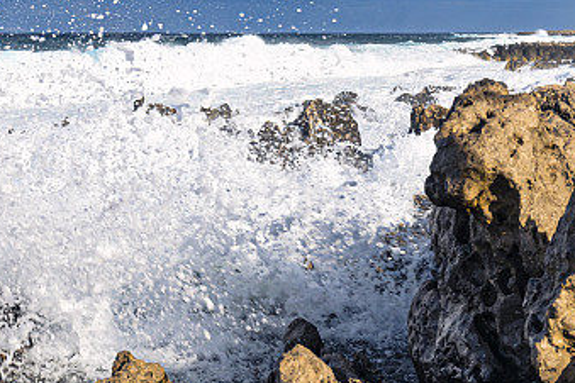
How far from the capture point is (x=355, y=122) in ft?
48.8

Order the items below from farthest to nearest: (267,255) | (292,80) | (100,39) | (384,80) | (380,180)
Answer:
(100,39), (292,80), (384,80), (380,180), (267,255)

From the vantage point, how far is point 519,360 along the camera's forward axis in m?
5.68

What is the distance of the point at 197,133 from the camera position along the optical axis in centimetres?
1266

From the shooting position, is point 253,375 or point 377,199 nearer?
point 253,375

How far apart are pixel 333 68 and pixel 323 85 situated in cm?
1260

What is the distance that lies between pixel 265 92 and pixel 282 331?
1683cm

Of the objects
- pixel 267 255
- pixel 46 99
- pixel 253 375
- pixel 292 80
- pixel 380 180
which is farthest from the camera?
pixel 292 80

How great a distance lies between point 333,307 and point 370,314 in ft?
1.34

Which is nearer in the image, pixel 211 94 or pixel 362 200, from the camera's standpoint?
pixel 362 200

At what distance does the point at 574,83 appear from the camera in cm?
1225

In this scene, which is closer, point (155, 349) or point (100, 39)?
point (155, 349)

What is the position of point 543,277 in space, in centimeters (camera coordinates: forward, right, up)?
(537, 172, -58)

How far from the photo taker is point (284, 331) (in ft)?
26.7

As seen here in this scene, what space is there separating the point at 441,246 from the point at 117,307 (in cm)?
346

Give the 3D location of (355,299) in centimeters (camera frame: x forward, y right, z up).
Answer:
(848, 71, -111)

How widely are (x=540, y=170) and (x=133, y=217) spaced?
18.0 feet

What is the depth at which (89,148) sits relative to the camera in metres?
11.6

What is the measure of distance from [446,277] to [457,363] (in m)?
0.88

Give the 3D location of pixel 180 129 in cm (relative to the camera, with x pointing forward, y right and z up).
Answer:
(1274, -161, 95)

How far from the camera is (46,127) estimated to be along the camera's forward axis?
1248 centimetres

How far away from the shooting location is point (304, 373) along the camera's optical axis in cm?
558

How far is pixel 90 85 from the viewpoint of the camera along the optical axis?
23191 mm
